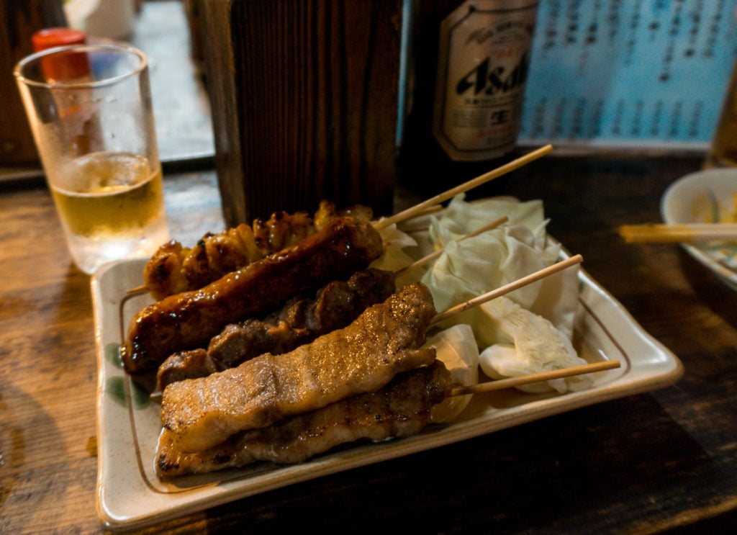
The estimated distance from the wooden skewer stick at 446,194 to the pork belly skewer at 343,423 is 11 cm.
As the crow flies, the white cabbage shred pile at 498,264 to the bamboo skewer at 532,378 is 7 cm.
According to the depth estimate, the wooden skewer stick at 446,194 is 33 cm from the camera.
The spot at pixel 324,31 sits 33 cm from the camera.
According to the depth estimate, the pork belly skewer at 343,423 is 27 cm from the camera.
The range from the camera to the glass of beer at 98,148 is 38 cm.
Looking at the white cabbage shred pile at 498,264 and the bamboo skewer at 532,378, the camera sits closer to the bamboo skewer.
